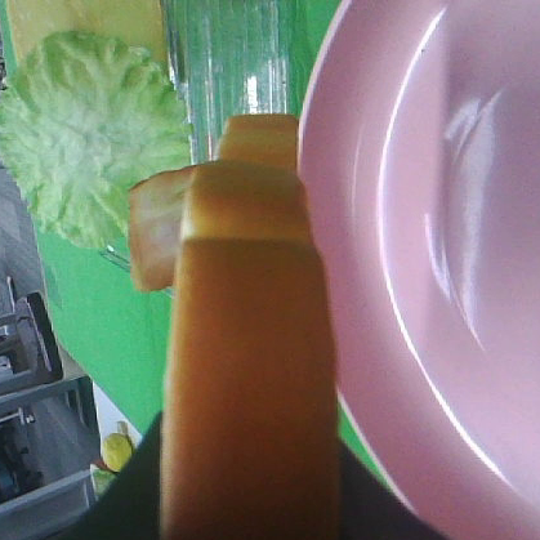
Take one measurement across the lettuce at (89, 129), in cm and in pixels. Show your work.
Real span ≈ 11.2 cm
Endpoints: (27, 201), (150, 60)
Span in pixels = √((150 - 27)² + (201 - 60)²) = 187 px
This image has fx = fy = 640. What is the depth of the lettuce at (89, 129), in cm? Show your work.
Depth = focal length · real span / span in pixels = 640 · 11.2 / 187 = 38.3 cm
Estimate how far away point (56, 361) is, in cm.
202.2
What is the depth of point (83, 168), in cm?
37.3
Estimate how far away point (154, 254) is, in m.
0.237
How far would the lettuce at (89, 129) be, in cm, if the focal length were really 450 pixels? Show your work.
Depth = focal length · real span / span in pixels = 450 · 11.2 / 187 = 27.0 cm
